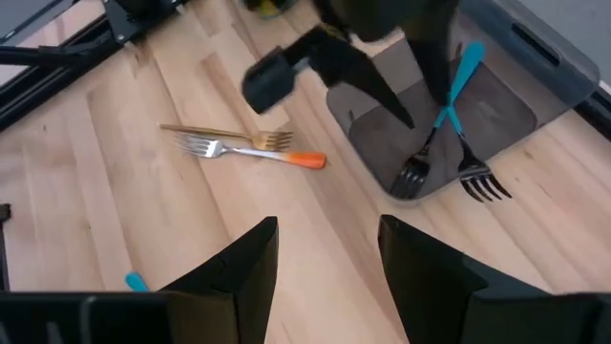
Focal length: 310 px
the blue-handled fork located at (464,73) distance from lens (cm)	33.3
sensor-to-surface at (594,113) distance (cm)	30.1
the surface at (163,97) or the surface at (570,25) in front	surface at (570,25)
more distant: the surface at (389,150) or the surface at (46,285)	surface at (46,285)
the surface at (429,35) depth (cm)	18.5
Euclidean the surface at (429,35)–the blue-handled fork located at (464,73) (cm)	18.0
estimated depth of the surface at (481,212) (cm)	30.6
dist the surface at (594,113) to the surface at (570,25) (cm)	10.7
